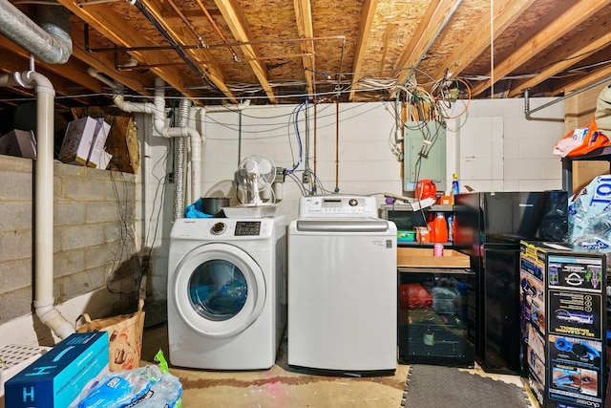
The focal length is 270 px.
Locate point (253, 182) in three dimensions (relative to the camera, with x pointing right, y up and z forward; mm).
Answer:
(-412, 174, 2160)

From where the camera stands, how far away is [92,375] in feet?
4.32

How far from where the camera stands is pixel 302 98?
9.40 ft

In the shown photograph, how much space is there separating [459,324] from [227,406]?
160cm

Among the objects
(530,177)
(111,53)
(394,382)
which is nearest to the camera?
(394,382)

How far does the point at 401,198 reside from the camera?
8.11ft

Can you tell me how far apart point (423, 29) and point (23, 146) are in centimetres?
295

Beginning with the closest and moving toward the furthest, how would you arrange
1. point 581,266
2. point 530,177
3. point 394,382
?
point 581,266 < point 394,382 < point 530,177

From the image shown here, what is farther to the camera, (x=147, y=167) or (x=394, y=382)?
(x=147, y=167)

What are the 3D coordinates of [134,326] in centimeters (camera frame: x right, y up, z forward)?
(-110, -79, 176)

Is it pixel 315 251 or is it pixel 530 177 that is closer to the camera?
pixel 315 251

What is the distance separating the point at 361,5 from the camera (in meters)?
1.69

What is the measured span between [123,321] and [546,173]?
3714 millimetres

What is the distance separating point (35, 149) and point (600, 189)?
4038 mm

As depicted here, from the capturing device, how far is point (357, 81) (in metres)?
2.47

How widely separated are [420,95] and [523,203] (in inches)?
55.3

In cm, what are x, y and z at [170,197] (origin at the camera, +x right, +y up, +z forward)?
(-143, 7, 288)

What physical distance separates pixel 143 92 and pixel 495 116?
3477 millimetres

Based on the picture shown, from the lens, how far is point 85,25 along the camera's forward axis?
185 cm

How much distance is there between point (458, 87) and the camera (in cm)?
274

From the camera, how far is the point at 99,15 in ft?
5.26

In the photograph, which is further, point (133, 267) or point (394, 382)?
point (133, 267)

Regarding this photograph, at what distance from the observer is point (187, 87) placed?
103 inches
